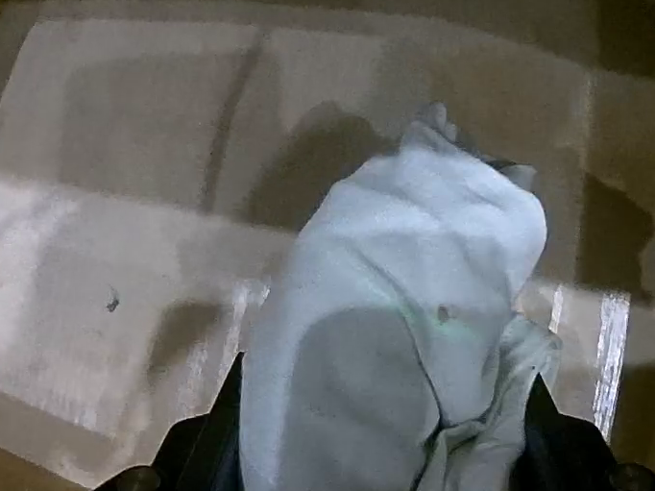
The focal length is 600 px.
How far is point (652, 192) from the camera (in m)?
0.212
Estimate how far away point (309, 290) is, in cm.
9.7
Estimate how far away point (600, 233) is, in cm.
21.0
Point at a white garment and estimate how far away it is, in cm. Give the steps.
Position in the image: (388, 369)
Edge pixels: (244, 367), (531, 386)
Apparent size = sqrt((531 - 244)**2 + (386 - 367)**2) = 288 px
Real size ~ 4.9 cm
Depth = focal length * real size / apparent size = 600 * 4.9 / 288 = 10.2 cm
